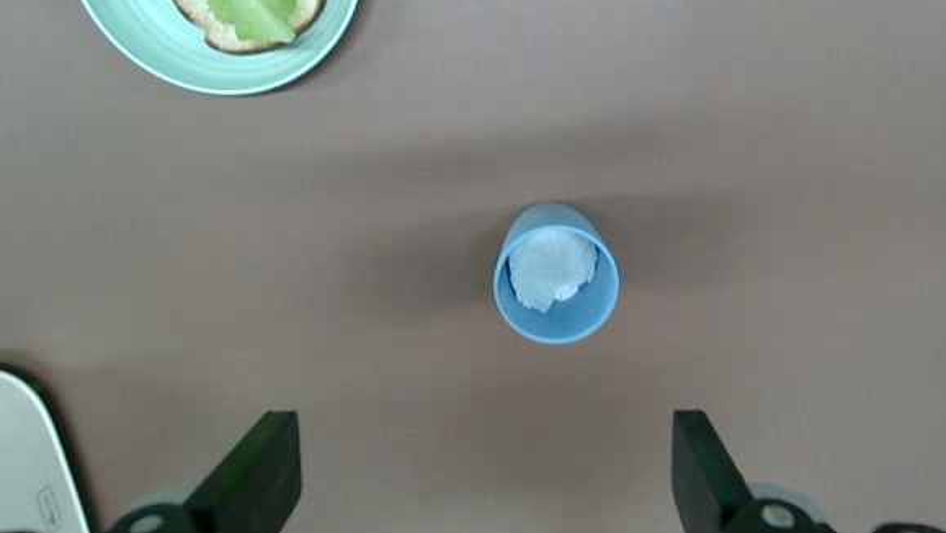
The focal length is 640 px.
TCP approach offset of the green plate near (128, 5) (mm) = 289
sideways offset of the green plate near (128, 5) from fingertips (mm; positive means right) = -269
the greyer blue cup near (575, 318) lateral offset from jaws (mm; use signs: + is right) = +43
